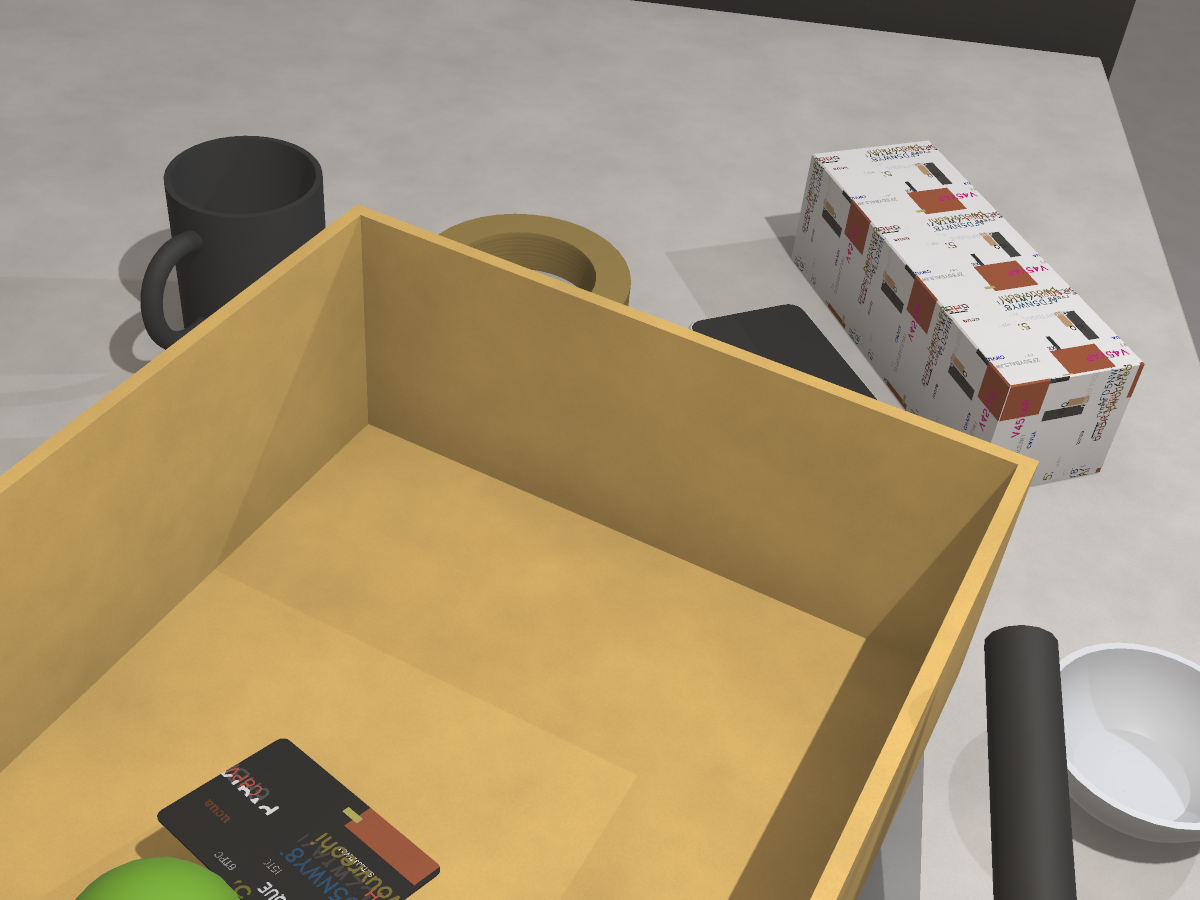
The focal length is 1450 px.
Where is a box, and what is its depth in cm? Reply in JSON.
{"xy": [961, 308], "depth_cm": 68.7}
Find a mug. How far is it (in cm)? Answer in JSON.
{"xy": [225, 239], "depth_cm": 67.0}
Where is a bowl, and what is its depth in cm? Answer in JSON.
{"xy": [1134, 739], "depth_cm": 58.5}
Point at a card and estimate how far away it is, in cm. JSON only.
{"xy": [295, 833], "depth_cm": 48.6}
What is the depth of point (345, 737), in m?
0.556
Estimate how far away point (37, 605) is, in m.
0.515
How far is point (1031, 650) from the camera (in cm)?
42.8
